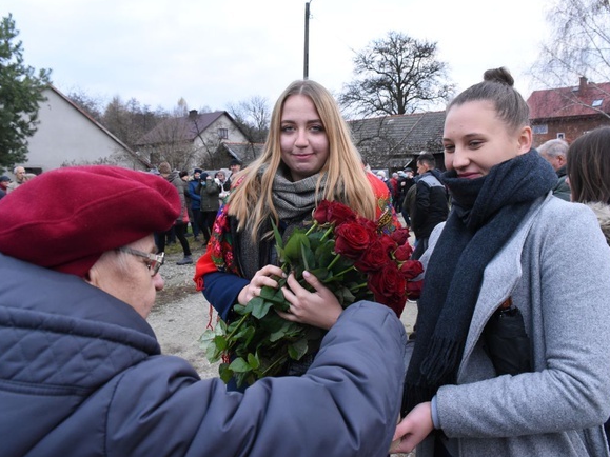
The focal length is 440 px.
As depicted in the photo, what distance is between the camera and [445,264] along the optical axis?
1.42 meters

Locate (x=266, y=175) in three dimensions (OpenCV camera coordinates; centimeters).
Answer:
(-17, -24, 197)

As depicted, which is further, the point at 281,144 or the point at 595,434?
the point at 281,144

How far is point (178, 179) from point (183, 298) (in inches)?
175

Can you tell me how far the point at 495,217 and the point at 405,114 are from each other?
105ft

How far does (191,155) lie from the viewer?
2810 cm

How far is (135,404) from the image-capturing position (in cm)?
80

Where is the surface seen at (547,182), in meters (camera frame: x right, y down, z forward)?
(0.71, -0.13, 1.27)

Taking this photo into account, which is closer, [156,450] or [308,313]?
[156,450]

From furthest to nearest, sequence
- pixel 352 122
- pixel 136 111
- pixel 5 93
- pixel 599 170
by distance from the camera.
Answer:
pixel 136 111 > pixel 352 122 > pixel 5 93 > pixel 599 170

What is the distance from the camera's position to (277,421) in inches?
33.3

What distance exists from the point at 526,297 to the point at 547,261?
0.12 metres

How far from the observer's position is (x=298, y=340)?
156cm

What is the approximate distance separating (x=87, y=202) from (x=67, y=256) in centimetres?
12

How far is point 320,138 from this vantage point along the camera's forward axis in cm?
193

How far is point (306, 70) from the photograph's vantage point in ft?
40.7

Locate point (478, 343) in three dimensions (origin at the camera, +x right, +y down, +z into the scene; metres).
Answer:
(0.51, 0.34, 1.27)

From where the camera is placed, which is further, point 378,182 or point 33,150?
point 33,150

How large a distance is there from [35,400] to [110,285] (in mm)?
303

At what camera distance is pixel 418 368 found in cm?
138

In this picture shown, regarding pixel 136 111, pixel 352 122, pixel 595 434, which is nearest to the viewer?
pixel 595 434

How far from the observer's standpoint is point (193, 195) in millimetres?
11156

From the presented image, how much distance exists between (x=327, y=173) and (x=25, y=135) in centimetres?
1754
